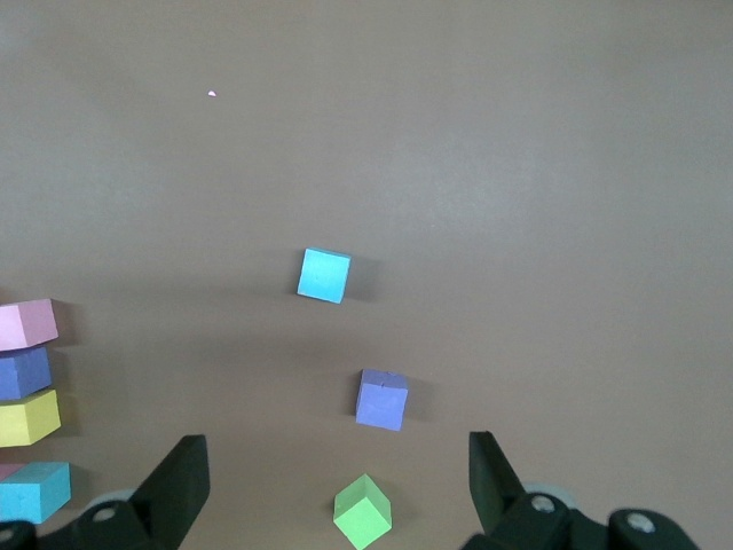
Measured sideways from the fingers, the position of the blue block at <383, 392> is 33 mm right.
